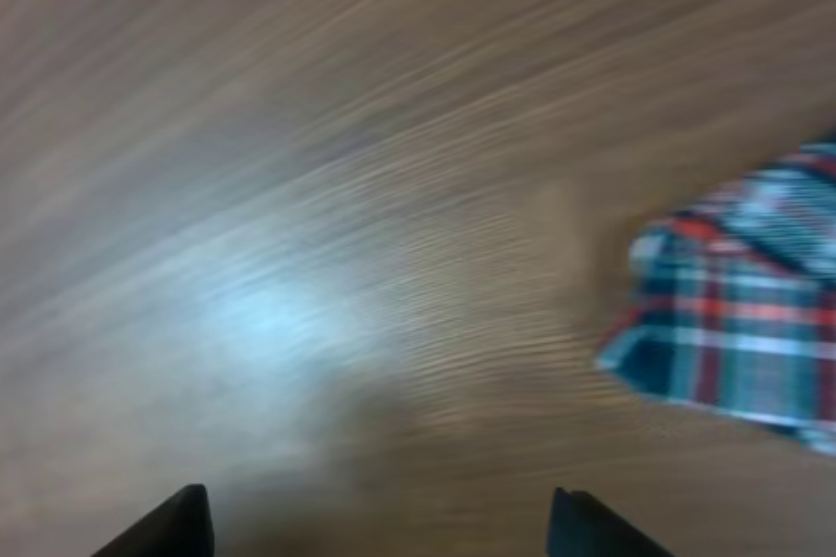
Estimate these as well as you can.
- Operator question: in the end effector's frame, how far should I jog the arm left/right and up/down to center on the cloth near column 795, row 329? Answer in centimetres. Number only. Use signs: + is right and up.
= (13.8, -2.0)
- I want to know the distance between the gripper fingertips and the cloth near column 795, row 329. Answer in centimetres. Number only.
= 17.6
